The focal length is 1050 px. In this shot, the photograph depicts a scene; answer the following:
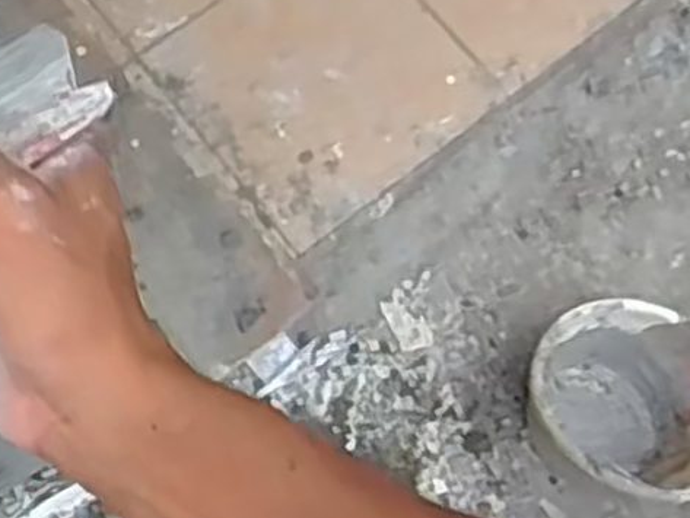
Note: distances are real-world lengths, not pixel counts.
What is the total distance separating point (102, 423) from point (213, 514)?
4.9 centimetres

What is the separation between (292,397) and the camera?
1.57 m

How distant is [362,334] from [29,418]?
1.33 metres

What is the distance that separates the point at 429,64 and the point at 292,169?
278mm

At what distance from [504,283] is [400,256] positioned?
186 millimetres

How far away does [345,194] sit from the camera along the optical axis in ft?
5.21

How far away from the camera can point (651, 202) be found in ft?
6.07

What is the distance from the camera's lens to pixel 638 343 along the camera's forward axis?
163.5 centimetres

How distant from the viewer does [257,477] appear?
0.34 metres

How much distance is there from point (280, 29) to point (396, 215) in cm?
32.9

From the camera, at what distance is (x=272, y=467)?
0.34 m

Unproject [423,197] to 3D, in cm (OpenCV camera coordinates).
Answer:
(11.2, -9.2, 167.6)

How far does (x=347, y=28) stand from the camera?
5.421ft

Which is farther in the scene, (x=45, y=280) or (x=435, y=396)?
(x=435, y=396)

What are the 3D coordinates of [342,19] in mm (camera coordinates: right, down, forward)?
(-12, -361, 1652)

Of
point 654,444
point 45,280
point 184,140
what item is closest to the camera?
point 45,280

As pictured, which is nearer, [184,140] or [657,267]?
[184,140]

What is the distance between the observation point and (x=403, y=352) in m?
1.67

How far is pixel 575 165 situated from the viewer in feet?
5.98

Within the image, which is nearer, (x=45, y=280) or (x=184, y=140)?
(x=45, y=280)

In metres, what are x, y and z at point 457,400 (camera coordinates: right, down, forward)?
(0.165, 0.220, 1.674)

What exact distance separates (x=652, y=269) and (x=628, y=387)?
0.23 meters

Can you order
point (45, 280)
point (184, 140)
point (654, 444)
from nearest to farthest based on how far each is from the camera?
point (45, 280) → point (184, 140) → point (654, 444)
